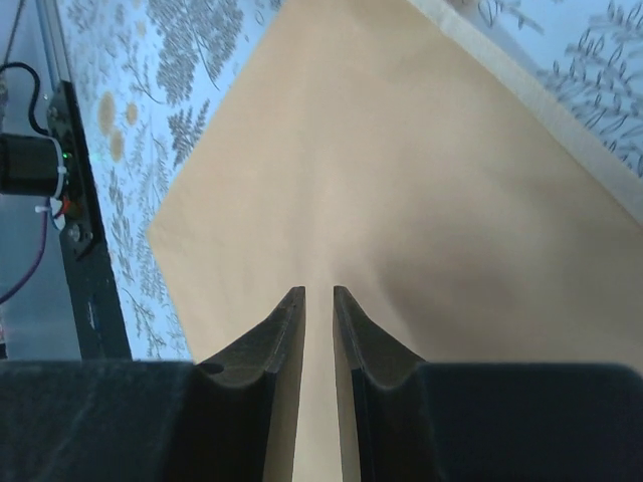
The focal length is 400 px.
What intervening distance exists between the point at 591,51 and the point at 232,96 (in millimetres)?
185

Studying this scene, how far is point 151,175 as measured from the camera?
313mm

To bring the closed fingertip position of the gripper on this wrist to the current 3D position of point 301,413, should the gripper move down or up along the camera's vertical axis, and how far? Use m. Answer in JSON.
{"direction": "down", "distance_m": 0.070}

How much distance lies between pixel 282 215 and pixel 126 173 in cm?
20.7

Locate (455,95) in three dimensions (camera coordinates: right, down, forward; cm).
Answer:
(5.2, -5.8, 15.2)

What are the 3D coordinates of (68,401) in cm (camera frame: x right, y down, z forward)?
(-2.0, 1.3, 3.2)

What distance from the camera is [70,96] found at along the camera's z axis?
43.2cm

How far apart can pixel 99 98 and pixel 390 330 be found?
14.44 inches

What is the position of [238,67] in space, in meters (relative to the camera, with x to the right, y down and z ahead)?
(-0.051, -0.108, 0.238)

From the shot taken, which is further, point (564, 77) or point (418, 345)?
point (418, 345)

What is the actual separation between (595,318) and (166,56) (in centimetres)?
31.2

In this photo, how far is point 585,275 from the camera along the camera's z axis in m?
0.126

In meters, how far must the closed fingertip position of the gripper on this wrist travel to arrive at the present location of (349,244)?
0.043

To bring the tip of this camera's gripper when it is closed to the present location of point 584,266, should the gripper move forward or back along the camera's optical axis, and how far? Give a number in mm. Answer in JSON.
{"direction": "back", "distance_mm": 23}

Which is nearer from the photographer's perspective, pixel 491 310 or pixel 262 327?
pixel 262 327

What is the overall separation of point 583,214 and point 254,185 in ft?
0.526

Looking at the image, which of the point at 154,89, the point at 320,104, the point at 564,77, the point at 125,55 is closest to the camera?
the point at 564,77

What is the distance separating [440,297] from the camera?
0.520 ft

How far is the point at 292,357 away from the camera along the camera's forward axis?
9.1 cm

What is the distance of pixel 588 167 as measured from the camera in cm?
12.5

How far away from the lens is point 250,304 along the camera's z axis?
233 millimetres

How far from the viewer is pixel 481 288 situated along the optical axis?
0.148 m

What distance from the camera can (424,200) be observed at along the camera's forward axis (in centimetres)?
16.2

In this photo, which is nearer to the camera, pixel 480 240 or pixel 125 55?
pixel 480 240

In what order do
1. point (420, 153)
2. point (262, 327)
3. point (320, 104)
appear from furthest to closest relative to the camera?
point (320, 104), point (420, 153), point (262, 327)

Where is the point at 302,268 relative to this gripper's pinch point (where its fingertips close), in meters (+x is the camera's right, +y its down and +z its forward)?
(-0.008, -0.007, 0.055)

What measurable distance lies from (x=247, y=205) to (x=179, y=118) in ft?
0.344
